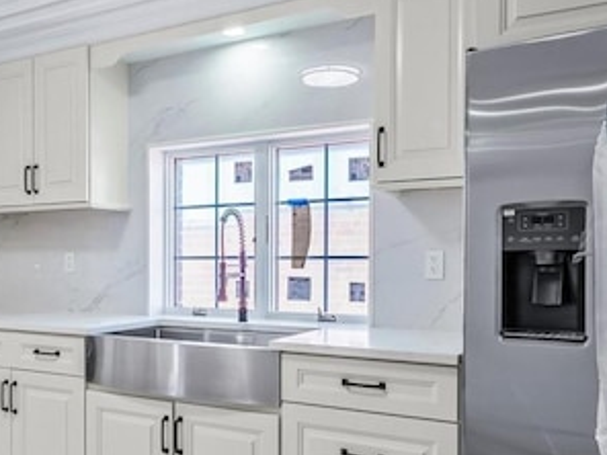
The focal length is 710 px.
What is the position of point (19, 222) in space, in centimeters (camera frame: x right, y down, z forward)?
(-163, -3, 397)

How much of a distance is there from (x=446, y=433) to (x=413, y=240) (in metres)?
0.97

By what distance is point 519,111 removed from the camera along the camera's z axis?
1.94 metres

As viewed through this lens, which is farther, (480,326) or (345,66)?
(345,66)

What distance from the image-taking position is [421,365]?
222 cm

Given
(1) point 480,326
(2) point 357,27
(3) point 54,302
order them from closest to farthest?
(1) point 480,326
(2) point 357,27
(3) point 54,302

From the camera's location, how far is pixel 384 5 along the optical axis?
2.72m

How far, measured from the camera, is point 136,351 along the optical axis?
2.73 meters

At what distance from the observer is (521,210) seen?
1.93 meters

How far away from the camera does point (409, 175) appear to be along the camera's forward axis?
264cm

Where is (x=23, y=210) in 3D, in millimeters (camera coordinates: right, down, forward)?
(-1445, -89, 3570)

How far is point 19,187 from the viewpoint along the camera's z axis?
3.54 metres

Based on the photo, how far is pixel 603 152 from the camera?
182 cm

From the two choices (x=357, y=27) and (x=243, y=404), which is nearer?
(x=243, y=404)

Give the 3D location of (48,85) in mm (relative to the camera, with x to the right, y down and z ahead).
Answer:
(-1276, -706, 3506)

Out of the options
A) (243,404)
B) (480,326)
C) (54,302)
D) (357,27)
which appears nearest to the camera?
(480,326)

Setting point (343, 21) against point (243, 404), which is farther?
point (343, 21)

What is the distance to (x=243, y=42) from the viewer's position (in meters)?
3.36

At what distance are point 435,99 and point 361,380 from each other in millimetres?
1021

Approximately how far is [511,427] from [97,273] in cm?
246

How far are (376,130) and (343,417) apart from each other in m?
1.06

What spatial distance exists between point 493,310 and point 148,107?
2250 mm

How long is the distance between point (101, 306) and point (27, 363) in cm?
72
